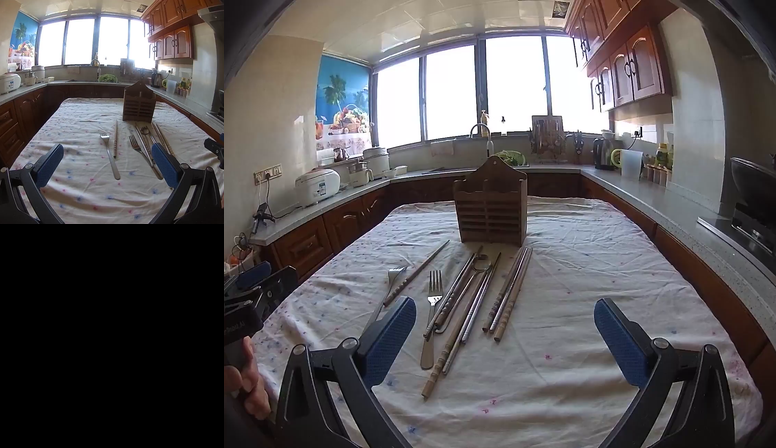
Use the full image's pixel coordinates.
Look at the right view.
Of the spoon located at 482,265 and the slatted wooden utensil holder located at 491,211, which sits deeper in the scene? The slatted wooden utensil holder
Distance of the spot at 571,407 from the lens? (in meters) 0.137 meters
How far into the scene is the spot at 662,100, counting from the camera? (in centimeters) 66.6 centimeters
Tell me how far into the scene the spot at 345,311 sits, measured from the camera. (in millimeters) 251 millimeters
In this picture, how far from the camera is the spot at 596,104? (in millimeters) 1445 millimeters
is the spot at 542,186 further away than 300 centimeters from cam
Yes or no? No
